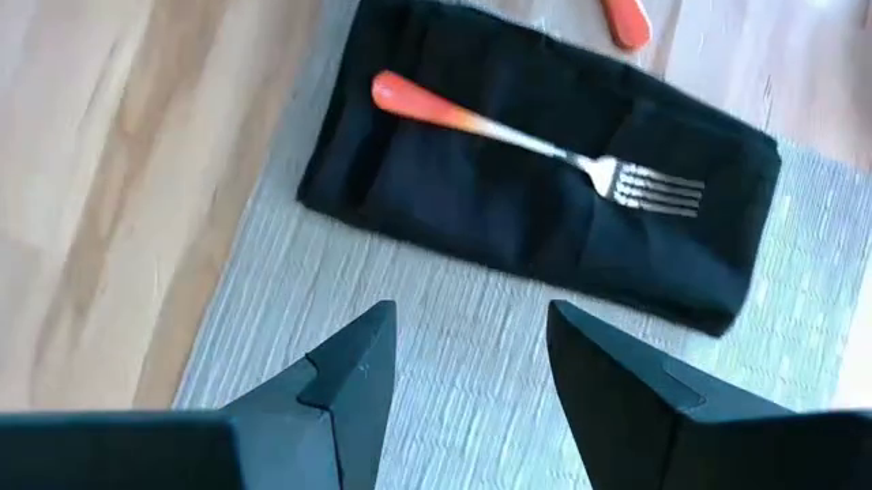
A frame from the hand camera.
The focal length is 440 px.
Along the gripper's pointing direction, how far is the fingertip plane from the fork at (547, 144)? 0.132 metres
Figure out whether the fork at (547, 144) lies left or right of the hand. right
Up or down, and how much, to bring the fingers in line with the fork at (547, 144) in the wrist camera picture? up by 0.025 metres
